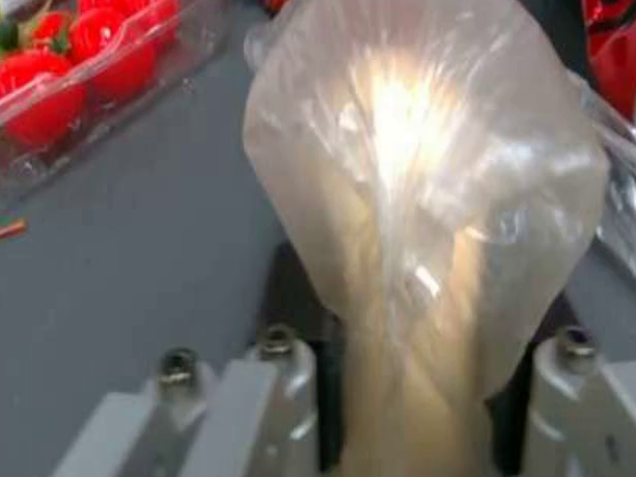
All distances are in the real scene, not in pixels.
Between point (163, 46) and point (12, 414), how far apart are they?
129 millimetres

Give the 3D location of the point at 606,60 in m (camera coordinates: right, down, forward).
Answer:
(0.078, -0.036, 0.128)

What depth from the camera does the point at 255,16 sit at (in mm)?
255

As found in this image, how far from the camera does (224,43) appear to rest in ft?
0.811

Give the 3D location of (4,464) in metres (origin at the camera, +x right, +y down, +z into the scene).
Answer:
(-0.079, 0.043, 0.135)

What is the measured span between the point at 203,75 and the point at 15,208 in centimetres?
8.6

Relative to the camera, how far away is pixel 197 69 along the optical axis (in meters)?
0.237

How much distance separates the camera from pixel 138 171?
198 millimetres

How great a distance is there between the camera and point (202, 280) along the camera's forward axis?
0.156 metres

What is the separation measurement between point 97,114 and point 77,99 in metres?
0.011

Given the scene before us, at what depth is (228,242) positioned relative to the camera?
0.164 metres

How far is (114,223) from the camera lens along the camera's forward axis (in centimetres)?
18.3

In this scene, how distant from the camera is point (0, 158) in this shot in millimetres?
198

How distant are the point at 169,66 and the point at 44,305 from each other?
0.330 feet

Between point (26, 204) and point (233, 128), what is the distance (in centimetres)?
8.2

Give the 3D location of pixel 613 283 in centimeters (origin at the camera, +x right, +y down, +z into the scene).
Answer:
(7.5, 0.9, 12.2)

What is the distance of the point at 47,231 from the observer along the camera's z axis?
0.189m
